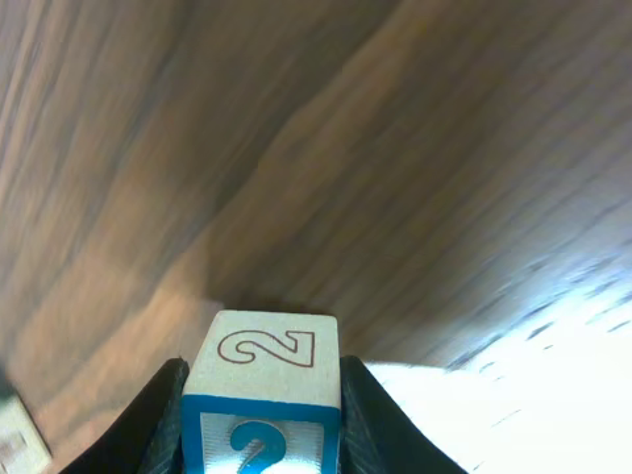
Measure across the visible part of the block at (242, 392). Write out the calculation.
True size ≈ 2.8 cm
Opposite edges: (183, 392), (340, 392)
Size in the image = 340 - 183 = 157 px
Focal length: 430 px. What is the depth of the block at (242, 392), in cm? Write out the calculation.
Distance = focal length × true size / size in the image = 430 × 2.8 / 157 = 7.7 cm
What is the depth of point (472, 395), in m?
0.093
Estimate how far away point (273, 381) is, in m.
0.076
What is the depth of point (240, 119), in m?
0.093
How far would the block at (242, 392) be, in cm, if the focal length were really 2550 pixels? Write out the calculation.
Distance = focal length × true size / size in the image = 2550 × 2.8 / 157 = 45.5 cm
